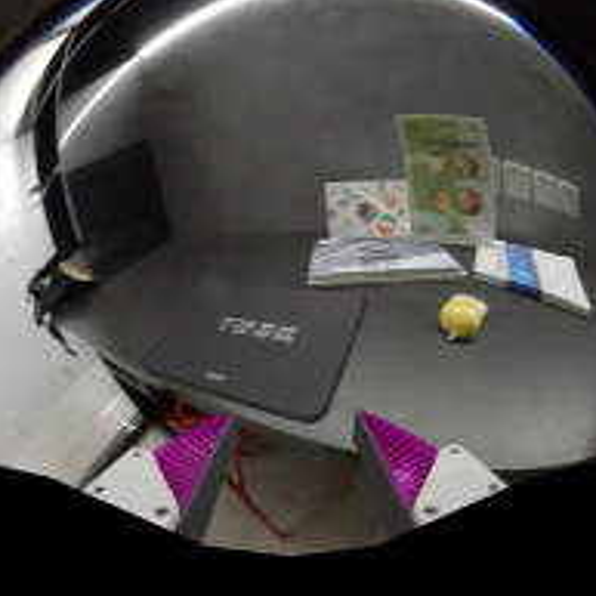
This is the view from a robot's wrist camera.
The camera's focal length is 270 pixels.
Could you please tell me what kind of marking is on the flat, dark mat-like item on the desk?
Pale, blocky lettering
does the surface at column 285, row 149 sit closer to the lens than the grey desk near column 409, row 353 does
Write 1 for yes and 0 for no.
0
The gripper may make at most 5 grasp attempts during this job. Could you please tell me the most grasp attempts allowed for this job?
5 attempts
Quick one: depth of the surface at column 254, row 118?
67.1 centimetres
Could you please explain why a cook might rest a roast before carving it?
Resting lets the juices settle back into the meat, so less is lost when it is cut.
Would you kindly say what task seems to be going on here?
A two-fingered gripper seems to be approaching a desk, perhaps to handle one of the items on it.
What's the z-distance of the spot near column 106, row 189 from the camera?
72.5 centimetres
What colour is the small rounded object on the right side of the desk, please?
Yellow
